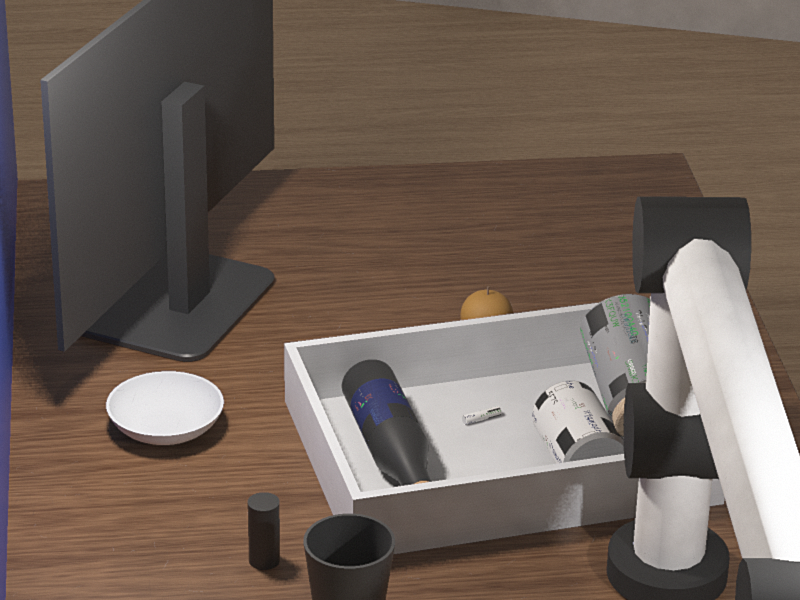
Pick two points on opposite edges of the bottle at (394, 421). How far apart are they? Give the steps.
Real size ≈ 5.9 cm
Endpoints: (363, 437), (413, 413)
Size in pixels = √((413 - 363)² + (437 - 413)²) = 55 px
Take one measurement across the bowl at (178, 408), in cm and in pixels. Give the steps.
Real size ≈ 12.3 cm
Endpoints: (107, 408), (221, 408)
Size in pixels = 221 - 107 = 114 px
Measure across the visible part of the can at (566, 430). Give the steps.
Real size ≈ 7.1 cm
Endpoints: (545, 443), (604, 409)
Size in pixels = √((604 - 545)² + (443 - 409)²) = 68 px
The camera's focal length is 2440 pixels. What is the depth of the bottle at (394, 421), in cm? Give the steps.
Depth = focal length · real size / size in pixels = 2440 · 5.9 / 55 = 261.7 cm
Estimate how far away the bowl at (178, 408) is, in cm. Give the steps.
Depth = focal length · real size / size in pixels = 2440 · 12.3 / 114 = 263.3 cm
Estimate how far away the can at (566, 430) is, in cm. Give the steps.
Depth = focal length · real size / size in pixels = 2440 · 7.1 / 68 = 254.8 cm
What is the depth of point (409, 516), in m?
2.445
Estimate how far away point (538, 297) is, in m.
2.903
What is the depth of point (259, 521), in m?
2.408
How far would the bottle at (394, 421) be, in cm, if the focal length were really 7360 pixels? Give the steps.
Depth = focal length · real size / size in pixels = 7360 · 5.9 / 55 = 789.5 cm
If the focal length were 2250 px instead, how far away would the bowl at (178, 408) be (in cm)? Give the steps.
Depth = focal length · real size / size in pixels = 2250 · 12.3 / 114 = 242.8 cm
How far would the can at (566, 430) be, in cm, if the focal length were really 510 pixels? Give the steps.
Depth = focal length · real size / size in pixels = 510 · 7.1 / 68 = 53.2 cm
